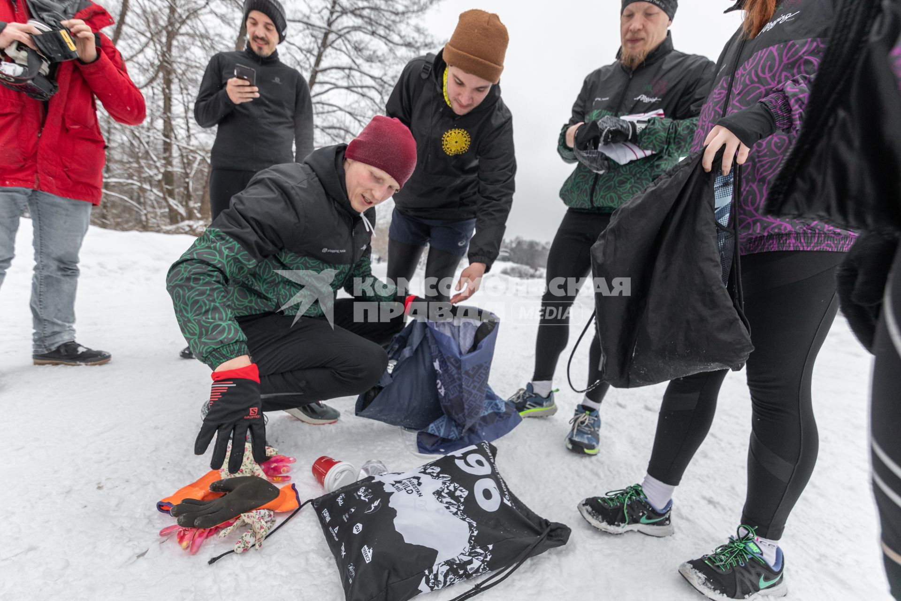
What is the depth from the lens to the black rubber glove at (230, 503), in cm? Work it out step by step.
Edge pixels: (177, 523), (273, 484)
True size across the view: about 29.4 cm
Size in the image = sqrt((273 - 177)^2 + (523 - 484)^2) = 104 px
Focal length: about 420 px
Depth = focal length * true size / size in the image = 420 * 29.4 / 104 = 118.7 cm
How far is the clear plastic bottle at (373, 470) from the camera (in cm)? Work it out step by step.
Edge pixels: (358, 477), (387, 470)
True size across the view: about 11.1 cm
Size in the image = sqrt((387 - 358)^2 + (477 - 470)^2) = 30 px
Depth = focal length * true size / size in the image = 420 * 11.1 / 30 = 155.4 cm
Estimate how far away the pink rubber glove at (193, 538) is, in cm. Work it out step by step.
Edge pixels: (160, 531), (231, 524)
True size across the view: about 19.5 cm
Size in the image = sqrt((231 - 160)^2 + (531 - 524)^2) = 71 px
Depth = focal length * true size / size in the image = 420 * 19.5 / 71 = 115.4 cm
